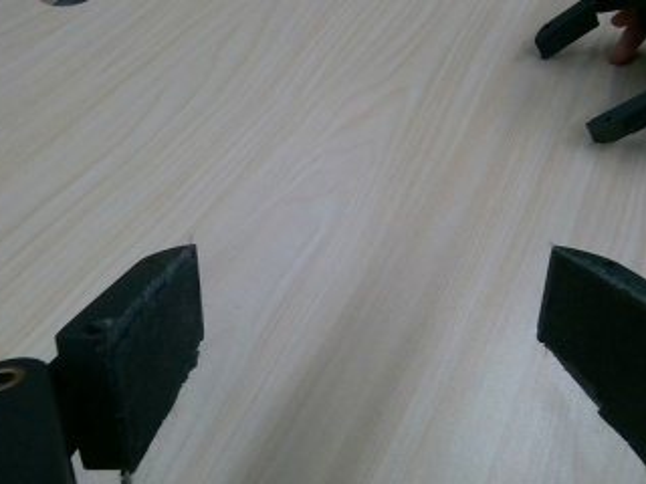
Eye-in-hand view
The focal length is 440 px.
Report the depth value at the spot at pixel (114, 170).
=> Around 25.9 cm
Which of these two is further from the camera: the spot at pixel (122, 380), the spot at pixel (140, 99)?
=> The spot at pixel (140, 99)
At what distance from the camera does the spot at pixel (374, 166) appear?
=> Around 26.5 cm
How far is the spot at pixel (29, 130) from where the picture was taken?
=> Around 27.4 cm
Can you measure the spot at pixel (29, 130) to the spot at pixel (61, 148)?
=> Around 2.8 cm
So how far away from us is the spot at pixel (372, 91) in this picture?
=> Around 29.8 cm
